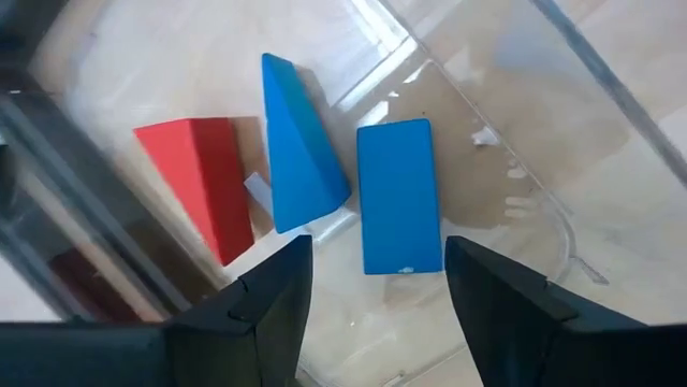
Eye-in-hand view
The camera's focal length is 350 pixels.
Prompt: quick one: does the blue block at pixel <399, 199> move right or left to get to the red block at pixel <191, 148>?
Response: left

Prompt: Is the red block at pixel <191, 148> skinnier than 5.6 centimetres? (yes/no)
Response: Yes

Prompt: Is the width of the blue block at pixel <399, 199> shorter than 6 centimetres? (yes/no)
Response: Yes

